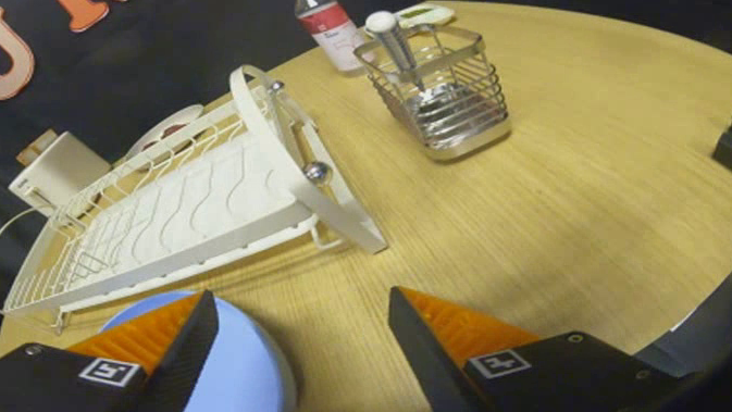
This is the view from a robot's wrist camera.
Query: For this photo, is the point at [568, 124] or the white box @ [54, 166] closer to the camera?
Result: the point at [568, 124]
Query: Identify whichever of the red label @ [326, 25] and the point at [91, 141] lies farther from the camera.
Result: the point at [91, 141]
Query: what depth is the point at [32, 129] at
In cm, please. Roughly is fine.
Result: about 60 centimeters
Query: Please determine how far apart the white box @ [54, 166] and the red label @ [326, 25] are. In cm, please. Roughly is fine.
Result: about 56 centimeters
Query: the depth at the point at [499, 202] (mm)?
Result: about 250 millimeters
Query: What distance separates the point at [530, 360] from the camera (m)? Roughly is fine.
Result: about 0.09 meters
